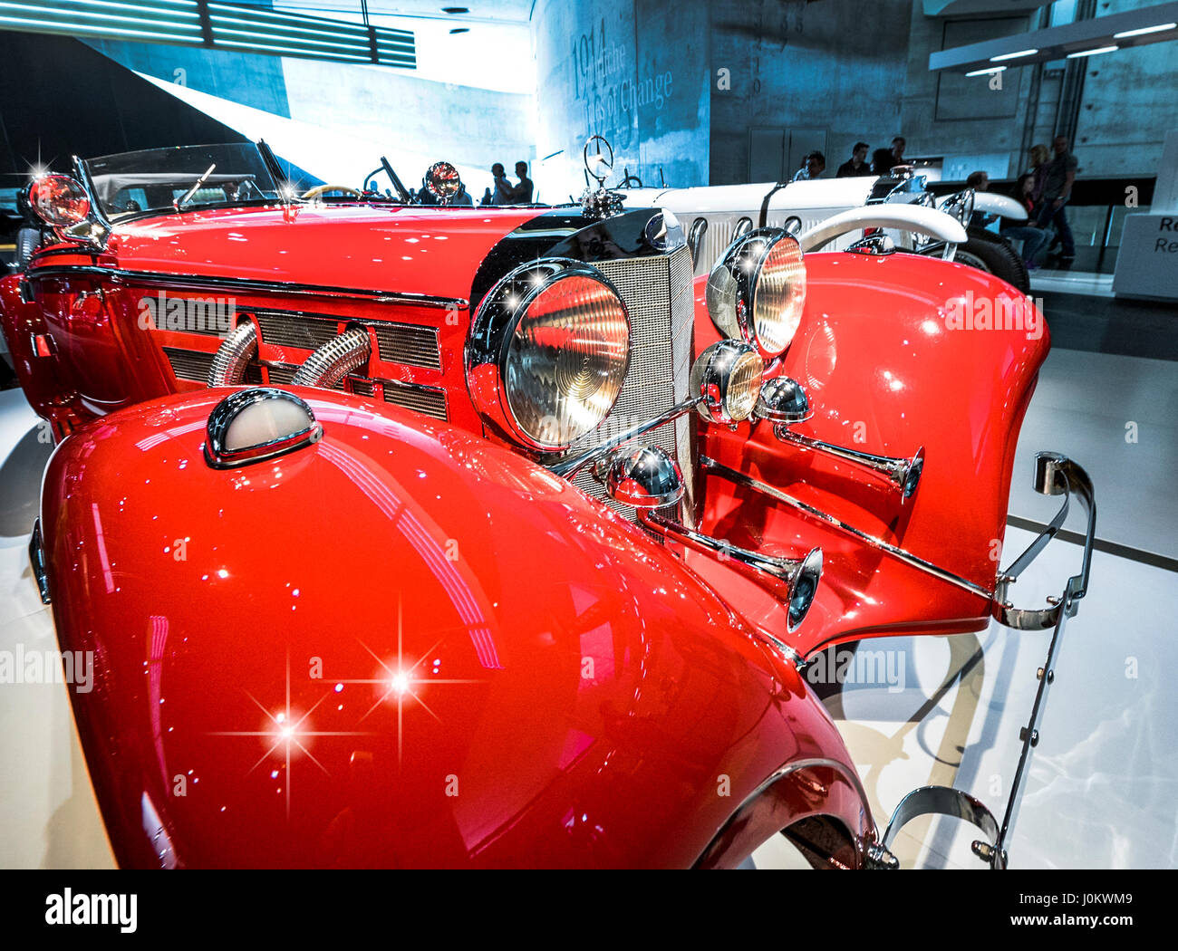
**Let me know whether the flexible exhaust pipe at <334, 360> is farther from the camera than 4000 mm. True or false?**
False.

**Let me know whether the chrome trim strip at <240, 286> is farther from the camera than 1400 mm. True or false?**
True.

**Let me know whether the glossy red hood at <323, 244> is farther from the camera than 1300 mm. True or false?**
True.

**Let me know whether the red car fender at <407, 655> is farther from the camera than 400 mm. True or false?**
True.

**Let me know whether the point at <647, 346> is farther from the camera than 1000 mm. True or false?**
True.

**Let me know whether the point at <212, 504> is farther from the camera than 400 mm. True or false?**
True.

